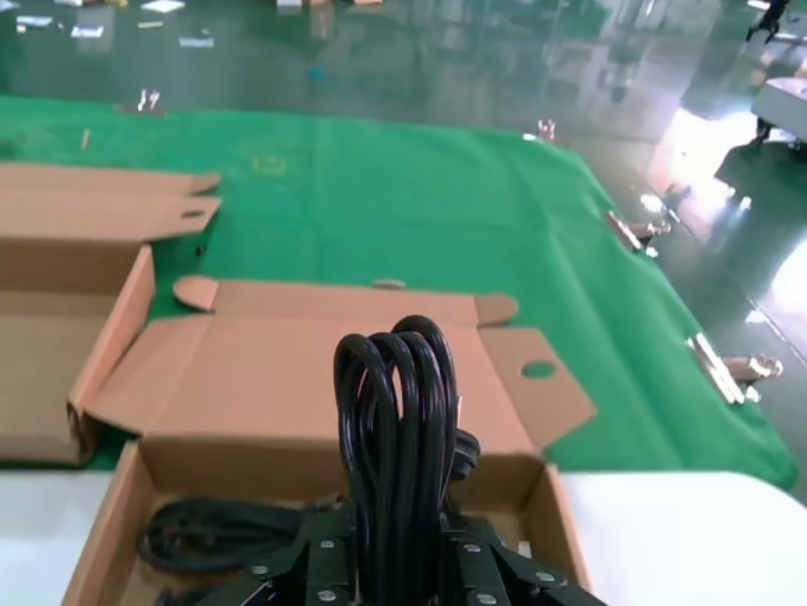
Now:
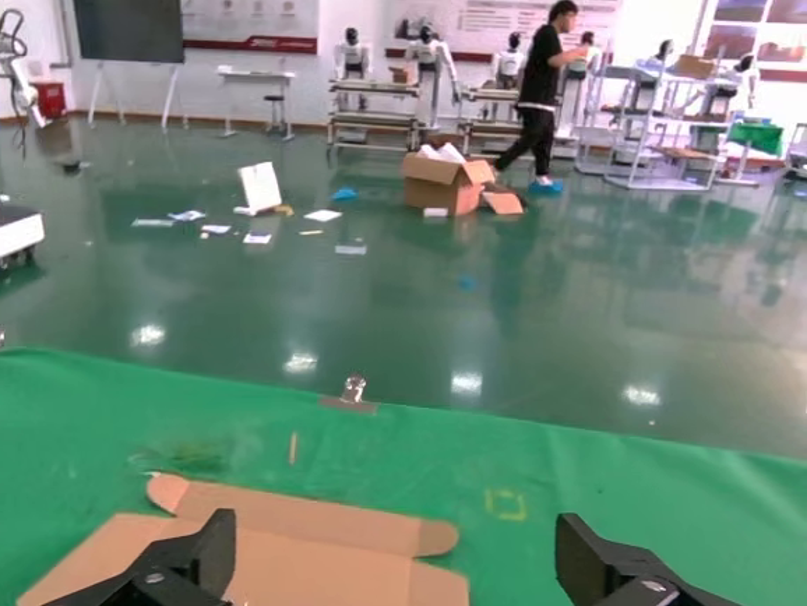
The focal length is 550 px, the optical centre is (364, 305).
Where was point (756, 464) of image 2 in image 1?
[479, 136]
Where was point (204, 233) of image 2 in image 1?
[20, 26]
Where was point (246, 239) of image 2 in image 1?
[73, 32]
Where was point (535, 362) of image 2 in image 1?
hidden
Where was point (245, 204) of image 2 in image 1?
out of view
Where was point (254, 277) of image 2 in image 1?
[91, 74]
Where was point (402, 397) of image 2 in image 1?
hidden
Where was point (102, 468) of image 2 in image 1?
out of view
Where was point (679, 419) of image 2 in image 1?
hidden
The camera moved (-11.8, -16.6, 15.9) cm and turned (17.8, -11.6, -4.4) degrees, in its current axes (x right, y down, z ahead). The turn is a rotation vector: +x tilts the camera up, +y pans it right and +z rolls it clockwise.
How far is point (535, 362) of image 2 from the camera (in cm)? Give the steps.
Same point in image 1: hidden, so can't triangulate
Estimated depth ≈ 250.8 cm
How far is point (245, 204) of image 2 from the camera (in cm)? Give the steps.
Same point in image 1: out of view, so can't triangulate
Estimated depth ≈ 440.5 cm
